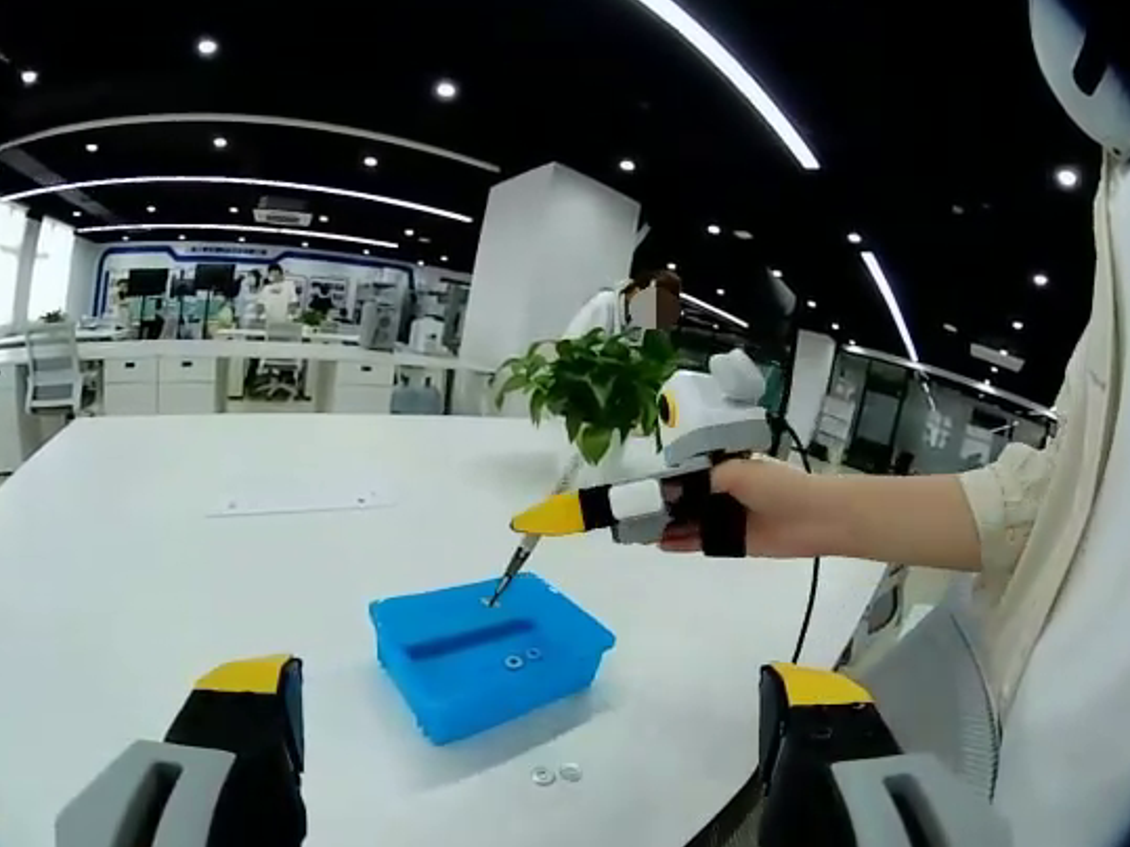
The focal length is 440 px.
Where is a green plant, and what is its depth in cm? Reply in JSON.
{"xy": [598, 380], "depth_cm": 76.6}
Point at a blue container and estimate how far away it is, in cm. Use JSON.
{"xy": [472, 663], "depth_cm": 34.5}
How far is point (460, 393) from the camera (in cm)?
373.6
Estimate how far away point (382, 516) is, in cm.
59.2
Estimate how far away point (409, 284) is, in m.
5.280
